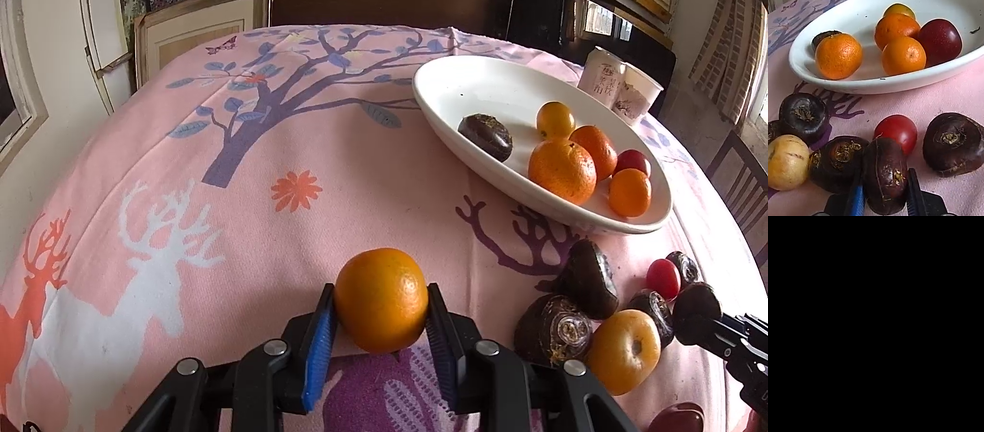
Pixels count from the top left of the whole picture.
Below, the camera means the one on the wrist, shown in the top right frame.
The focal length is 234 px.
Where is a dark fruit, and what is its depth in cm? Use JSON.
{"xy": [885, 176], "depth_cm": 10.9}
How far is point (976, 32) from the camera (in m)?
0.228
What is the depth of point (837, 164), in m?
0.142
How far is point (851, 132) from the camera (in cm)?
18.7
